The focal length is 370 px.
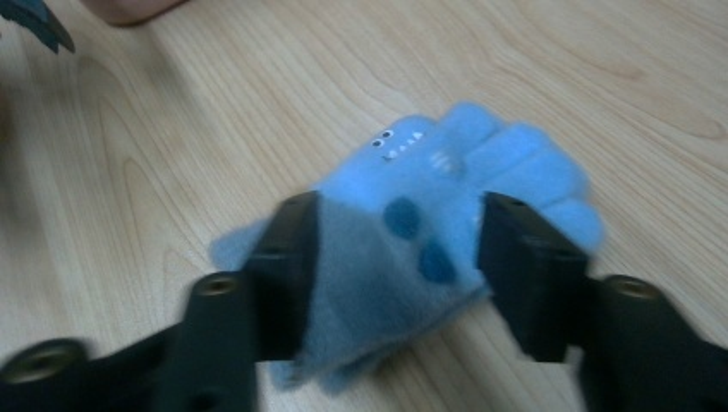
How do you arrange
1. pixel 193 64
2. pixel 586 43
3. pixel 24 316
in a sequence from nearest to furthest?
pixel 24 316 < pixel 586 43 < pixel 193 64

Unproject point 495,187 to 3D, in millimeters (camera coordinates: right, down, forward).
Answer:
(50, -7, 140)

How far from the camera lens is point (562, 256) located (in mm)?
68

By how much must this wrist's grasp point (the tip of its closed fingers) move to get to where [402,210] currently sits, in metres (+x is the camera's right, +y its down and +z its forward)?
(0.005, -0.005, 0.018)

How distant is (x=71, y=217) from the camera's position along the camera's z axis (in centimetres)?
17.5

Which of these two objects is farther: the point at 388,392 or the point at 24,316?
the point at 24,316

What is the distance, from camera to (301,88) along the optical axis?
0.193m

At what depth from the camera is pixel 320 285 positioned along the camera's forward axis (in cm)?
10.4

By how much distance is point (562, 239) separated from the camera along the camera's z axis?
0.238 ft

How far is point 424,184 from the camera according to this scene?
0.442 ft

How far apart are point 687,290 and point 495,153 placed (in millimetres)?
84

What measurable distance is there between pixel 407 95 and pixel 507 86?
48mm

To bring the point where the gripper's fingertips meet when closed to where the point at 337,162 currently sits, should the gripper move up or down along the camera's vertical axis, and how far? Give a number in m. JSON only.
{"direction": "up", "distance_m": 0.026}

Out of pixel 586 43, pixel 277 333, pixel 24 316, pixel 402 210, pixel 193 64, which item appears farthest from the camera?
pixel 193 64

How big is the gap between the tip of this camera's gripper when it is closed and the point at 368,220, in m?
0.019

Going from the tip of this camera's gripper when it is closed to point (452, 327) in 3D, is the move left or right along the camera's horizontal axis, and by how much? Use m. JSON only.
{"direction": "right", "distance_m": 0.024}

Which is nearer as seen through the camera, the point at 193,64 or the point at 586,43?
the point at 586,43

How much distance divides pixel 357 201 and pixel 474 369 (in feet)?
0.237

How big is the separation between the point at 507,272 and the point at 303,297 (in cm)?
4.5

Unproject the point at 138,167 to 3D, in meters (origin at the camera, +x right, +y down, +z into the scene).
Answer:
(-0.111, -0.019, 0.183)

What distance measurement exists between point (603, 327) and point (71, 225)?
20.9 centimetres

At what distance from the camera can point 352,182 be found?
0.142 metres

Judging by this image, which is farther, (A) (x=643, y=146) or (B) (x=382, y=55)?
(B) (x=382, y=55)

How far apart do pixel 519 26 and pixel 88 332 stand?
24.7cm

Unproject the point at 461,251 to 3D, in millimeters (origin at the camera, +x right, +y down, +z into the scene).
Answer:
(33, 16, 127)

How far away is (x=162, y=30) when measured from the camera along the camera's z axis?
224mm

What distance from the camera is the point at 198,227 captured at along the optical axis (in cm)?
16.6
